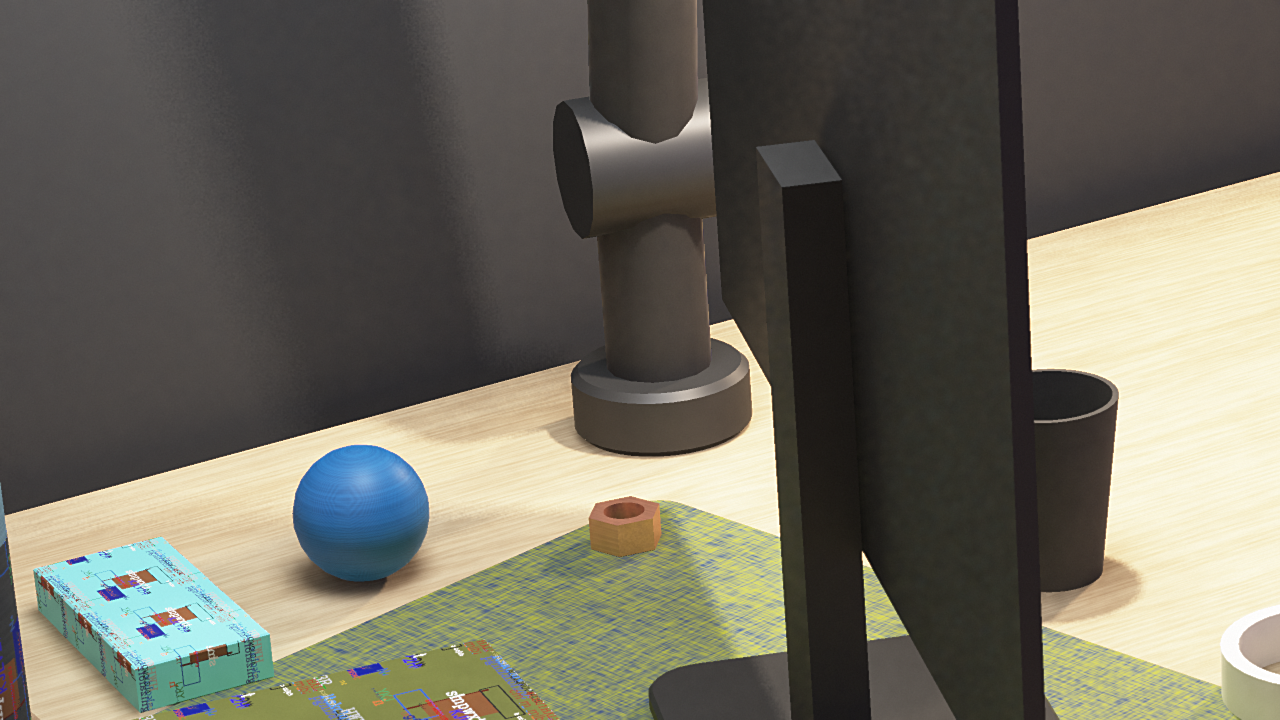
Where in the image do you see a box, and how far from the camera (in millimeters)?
(153,624), 2020 millimeters

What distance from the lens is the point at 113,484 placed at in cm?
228.3

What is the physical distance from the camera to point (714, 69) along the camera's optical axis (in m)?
2.056

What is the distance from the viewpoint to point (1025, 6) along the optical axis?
2.496 meters

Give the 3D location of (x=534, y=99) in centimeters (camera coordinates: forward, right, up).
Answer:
(234.7, -5.7, 14.2)

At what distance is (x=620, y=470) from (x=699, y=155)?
168 mm

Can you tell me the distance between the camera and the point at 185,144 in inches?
88.50

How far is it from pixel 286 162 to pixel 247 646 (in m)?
0.368

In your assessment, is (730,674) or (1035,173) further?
(1035,173)

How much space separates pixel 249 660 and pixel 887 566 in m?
0.370

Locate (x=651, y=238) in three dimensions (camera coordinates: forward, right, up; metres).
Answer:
(2.207, 0.006, 0.062)

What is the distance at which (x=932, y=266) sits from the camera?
1.604 metres

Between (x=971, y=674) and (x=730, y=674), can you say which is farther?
(x=730, y=674)

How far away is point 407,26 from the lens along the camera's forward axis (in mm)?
2295

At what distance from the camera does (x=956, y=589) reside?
1634 millimetres

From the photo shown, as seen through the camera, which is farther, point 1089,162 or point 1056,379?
point 1089,162

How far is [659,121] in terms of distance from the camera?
218.0 cm

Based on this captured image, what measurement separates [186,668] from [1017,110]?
0.664 meters
